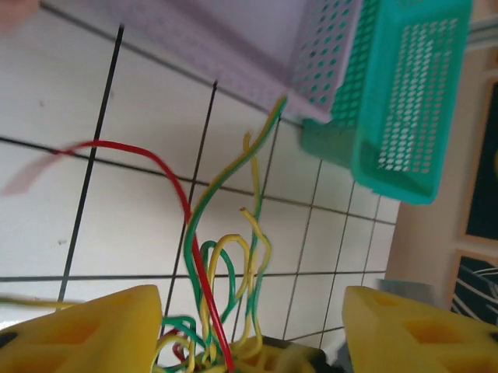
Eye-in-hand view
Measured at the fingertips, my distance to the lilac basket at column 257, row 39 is thirty-two centimetres.
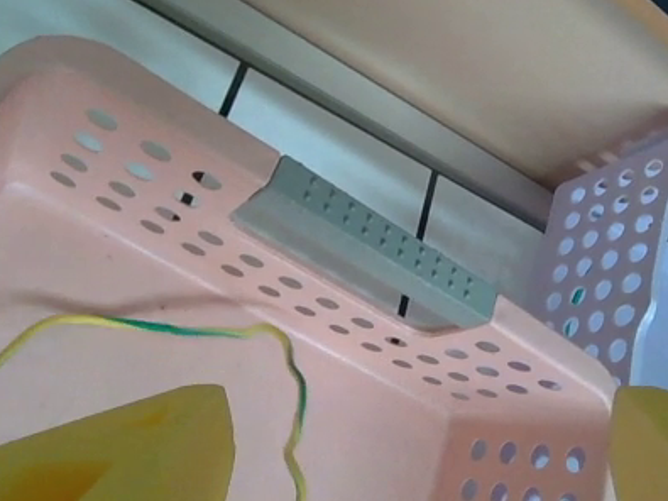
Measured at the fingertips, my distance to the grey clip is nine centimetres.
